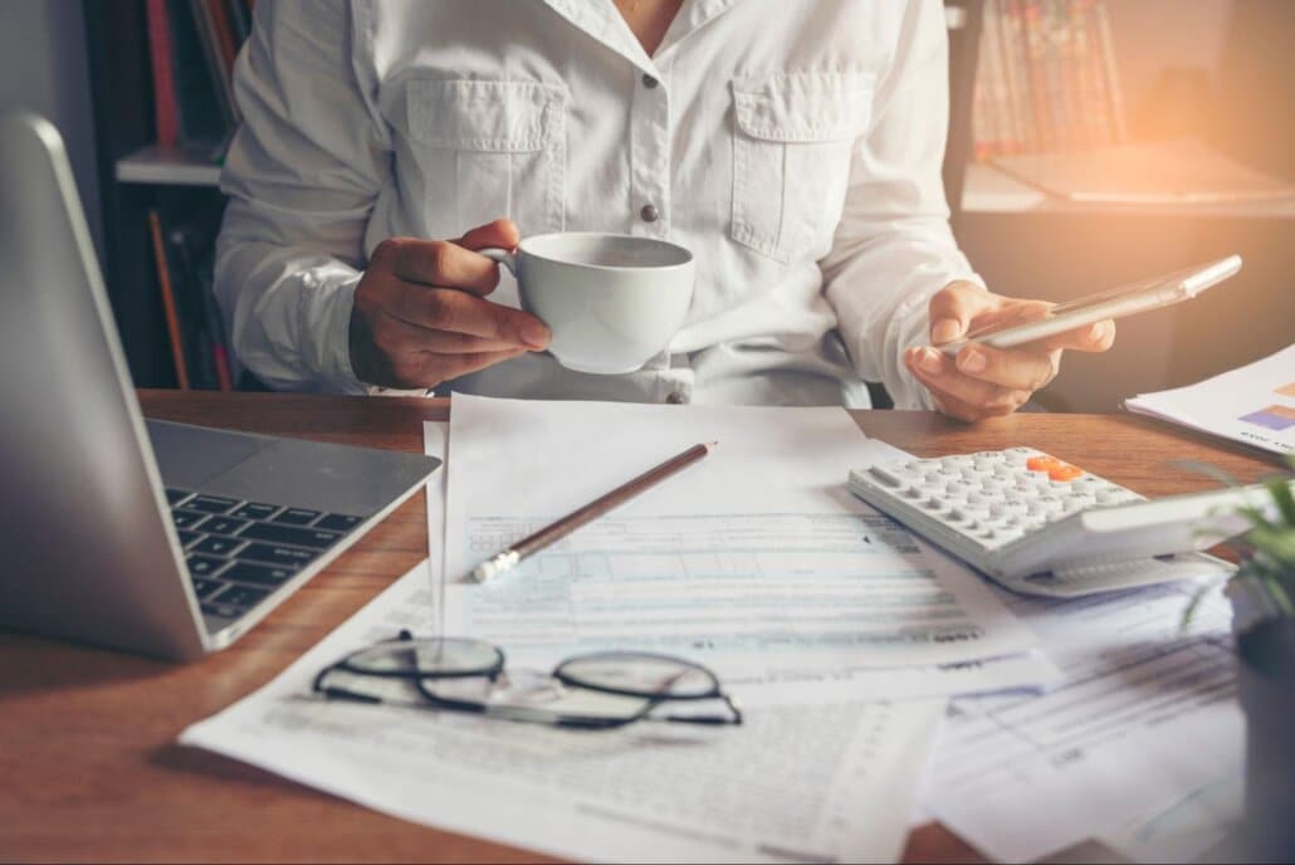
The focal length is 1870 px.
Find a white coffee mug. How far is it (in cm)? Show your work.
Location: (604, 294)
Edge pixels: (479, 250), (684, 314)
Span in the image = √((684 − 479)² + (314 − 250)²) = 215 px
True span ≈ 9.6 cm
Distance from the camera = focal length × true span / span in the image = 1870 × 9.6 / 215 = 83.5 cm
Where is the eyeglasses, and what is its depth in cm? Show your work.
Location: (523, 689)
Edge pixels: (326, 669), (733, 700)
Span in the image = √((733 − 326)² + (700 − 669)²) = 408 px
True span ≈ 14.2 cm
Distance from the camera = focal length × true span / span in the image = 1870 × 14.2 / 408 = 65.1 cm
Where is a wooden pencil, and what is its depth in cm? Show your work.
Location: (589, 512)
Edge pixels: (472, 576), (718, 441)
Span in the image = √((718 − 472)² + (576 − 441)²) = 281 px
True span ≈ 11.5 cm
Distance from the camera = focal length × true span / span in the image = 1870 × 11.5 / 281 = 76.5 cm
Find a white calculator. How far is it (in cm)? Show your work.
Location: (1051, 522)
Edge pixels: (850, 487), (1242, 529)
Span in the image = √((1242 − 850)² + (529 − 487)²) = 394 px
True span ≈ 15.9 cm
Distance from the camera = focal length × true span / span in the image = 1870 × 15.9 / 394 = 75.5 cm
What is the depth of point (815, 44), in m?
1.10
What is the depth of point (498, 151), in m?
1.07
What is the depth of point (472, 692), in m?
0.65
